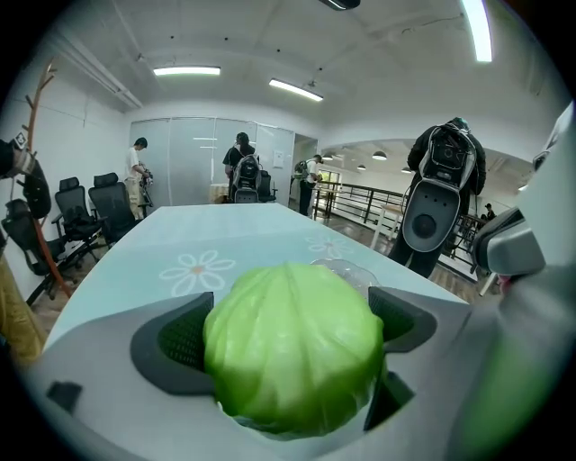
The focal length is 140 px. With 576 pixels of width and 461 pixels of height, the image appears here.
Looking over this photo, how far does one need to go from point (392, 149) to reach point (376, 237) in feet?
8.748

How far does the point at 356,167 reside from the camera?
3.998 metres

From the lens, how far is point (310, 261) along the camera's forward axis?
330 mm

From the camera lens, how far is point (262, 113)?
9.545 feet

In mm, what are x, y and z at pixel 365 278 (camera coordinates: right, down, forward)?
(158, 107, 249)

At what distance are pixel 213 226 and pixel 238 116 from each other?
11.928 ft

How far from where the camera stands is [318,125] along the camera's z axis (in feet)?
12.013

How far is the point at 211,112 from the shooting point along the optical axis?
92.73 inches

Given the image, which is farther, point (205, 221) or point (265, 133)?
point (265, 133)

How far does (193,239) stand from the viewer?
360 mm

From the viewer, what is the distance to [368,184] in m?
3.755

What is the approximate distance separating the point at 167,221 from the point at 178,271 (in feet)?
1.288

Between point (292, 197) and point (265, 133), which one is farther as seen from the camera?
point (292, 197)

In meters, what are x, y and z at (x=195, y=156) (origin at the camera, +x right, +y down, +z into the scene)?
(-2.150, -1.635, 2.558)

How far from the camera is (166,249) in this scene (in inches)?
11.38

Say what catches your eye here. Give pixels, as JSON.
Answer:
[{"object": "green cabbage", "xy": [292, 355]}]

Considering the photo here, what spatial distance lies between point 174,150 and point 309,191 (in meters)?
3.302

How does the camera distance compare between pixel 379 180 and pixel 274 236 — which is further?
pixel 379 180
